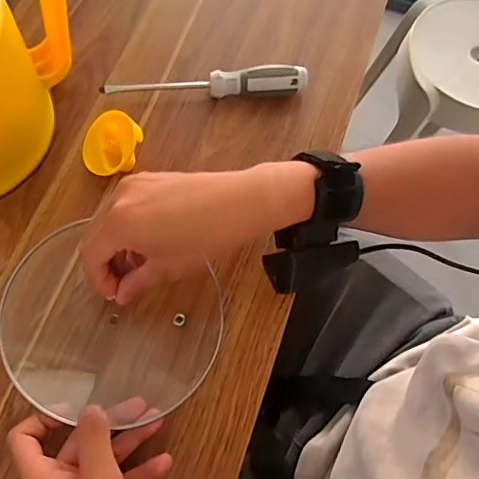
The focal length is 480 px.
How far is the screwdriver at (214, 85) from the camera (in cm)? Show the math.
Opposite edges: (100, 88), (307, 79)
Actual size across the view ~ 18.8 cm
Size in pixels = sqrt((307 - 100)**2 + (88 - 79)**2) = 207 px
Distance from the camera = focal length * actual size / size in pixels = 480 * 18.8 / 207 = 43.6 cm
